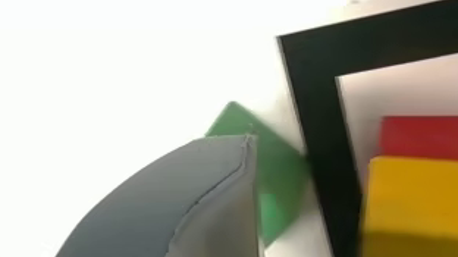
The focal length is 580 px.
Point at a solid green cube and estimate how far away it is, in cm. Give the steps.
Position in the image: (279, 163)
Edges: (231, 101), (294, 219)
Size in pixels = sqrt((294 - 231)**2 + (219 - 101)**2) = 134 px
Real size ~ 5.3 cm
Distance = focal length * real size / size in pixels = 580 * 5.3 / 134 = 22.9 cm
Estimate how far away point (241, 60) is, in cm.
20.7
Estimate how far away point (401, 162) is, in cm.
17.0
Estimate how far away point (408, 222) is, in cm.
14.3
